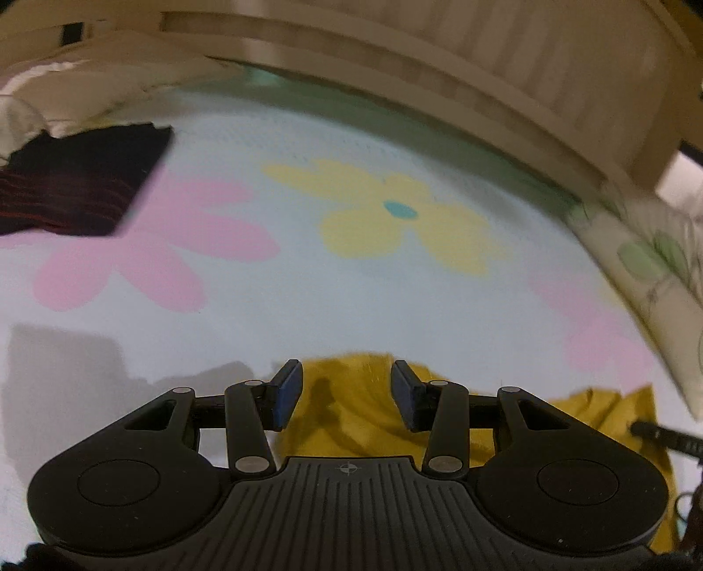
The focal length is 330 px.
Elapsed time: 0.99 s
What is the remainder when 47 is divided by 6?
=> The remainder is 5.
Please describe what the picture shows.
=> A black gripper is positioned over a mustard-yellow cloth on a bed with a pale floral sheet, with a dark folded cloth and pillows nearby.
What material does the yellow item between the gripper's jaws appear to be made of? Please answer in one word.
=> Fabric
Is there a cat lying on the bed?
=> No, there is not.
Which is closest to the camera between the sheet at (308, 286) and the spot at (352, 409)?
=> The spot at (352, 409)
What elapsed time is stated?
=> The stated elapsed time is 0.99 s.
